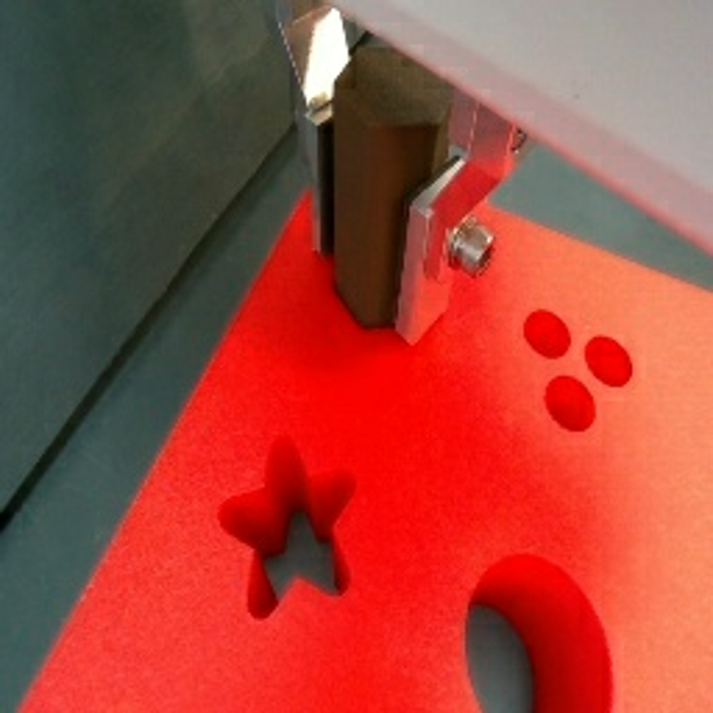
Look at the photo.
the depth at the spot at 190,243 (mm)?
roughly 217 mm

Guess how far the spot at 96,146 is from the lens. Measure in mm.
roughly 189 mm

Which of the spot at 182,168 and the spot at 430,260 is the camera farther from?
the spot at 182,168

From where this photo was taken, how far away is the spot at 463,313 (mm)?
roughly 150 mm

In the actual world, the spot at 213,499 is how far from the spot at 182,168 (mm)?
roughly 145 mm

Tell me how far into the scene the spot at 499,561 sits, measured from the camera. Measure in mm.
roughly 115 mm

